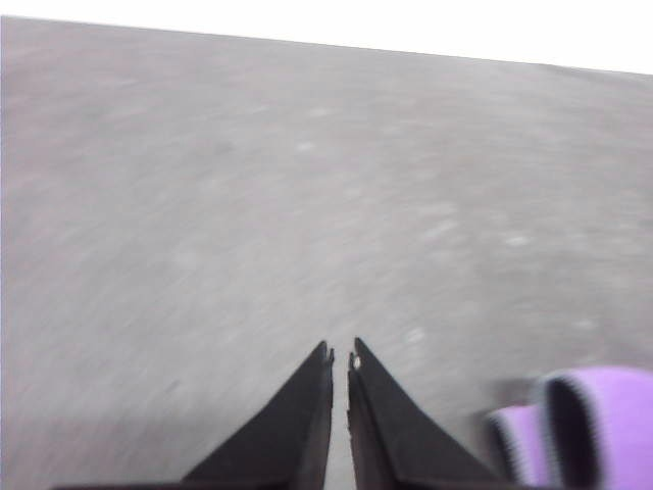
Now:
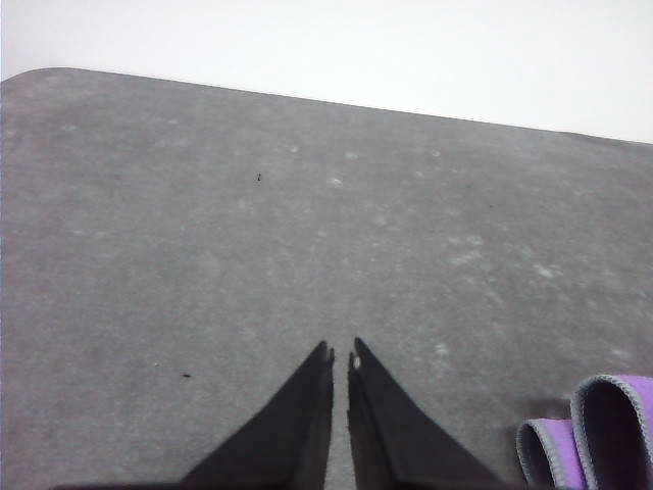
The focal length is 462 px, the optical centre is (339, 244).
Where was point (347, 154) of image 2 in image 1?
[316, 111]
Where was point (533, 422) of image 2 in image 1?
[502, 412]
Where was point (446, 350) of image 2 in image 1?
[422, 335]
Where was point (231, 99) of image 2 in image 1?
[186, 46]
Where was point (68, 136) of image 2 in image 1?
[15, 110]
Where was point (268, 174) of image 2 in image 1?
[235, 142]
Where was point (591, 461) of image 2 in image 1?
[554, 449]
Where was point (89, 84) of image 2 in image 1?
[28, 37]
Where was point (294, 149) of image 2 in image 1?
[259, 108]
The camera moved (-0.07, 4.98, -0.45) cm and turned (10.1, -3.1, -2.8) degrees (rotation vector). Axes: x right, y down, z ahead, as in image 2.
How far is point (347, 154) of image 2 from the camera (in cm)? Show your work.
In image 1: (316, 111)
Lens distortion: small
Corrected for the turn = (316, 111) rotated by (-10.1, 3.1, 2.8) degrees = (346, 196)
Disparity in y = 196 - 154 = 42 px
Pixels from centre = 196 - 244 = -48 px
Depth = (focal length × move down - pixels from centre × move ahead) / disparity = (462 × 4.98 - (-48) × (-0.45)) / 42 = (2300.76 - 21.6) / 42 = 2279.16 / 42 = 54.3 cm
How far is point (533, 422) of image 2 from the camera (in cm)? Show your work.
In image 1: (502, 412)
Lens distortion: small
Corrected for the turn = (502, 412) rotated by (-10.1, 3.1, 2.8) degrees = (535, 526)
Disparity in y = 526 - 422 = 104 px
Pixels from centre = 526 - 244 = 282 px
Depth = (focal length × move down - pixels from centre × move ahead) / disparity = (462 × 4.98 - 282 × (-0.45)) / 104 = (2300.76 - (-126.9)) / 104 = 2427.66 / 104 = 23.3 cm
